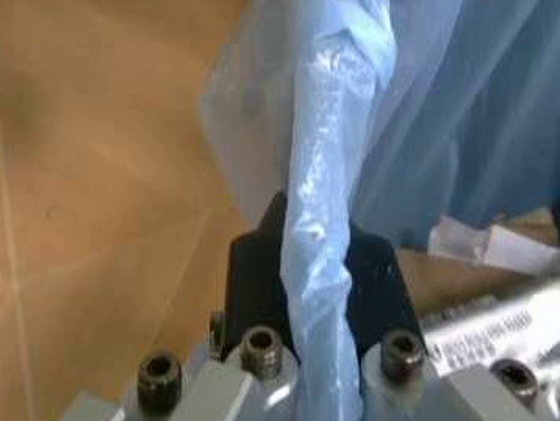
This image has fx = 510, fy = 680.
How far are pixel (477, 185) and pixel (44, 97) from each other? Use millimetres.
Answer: 516
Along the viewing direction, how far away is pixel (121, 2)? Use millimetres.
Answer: 653
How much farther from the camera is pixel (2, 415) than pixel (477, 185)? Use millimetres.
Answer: 214
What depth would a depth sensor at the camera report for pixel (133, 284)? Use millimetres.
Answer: 492
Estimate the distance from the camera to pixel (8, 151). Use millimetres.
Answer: 541
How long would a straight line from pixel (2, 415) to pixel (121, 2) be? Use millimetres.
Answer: 406
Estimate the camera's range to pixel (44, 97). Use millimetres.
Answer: 576
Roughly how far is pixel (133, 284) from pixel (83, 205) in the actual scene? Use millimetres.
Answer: 90
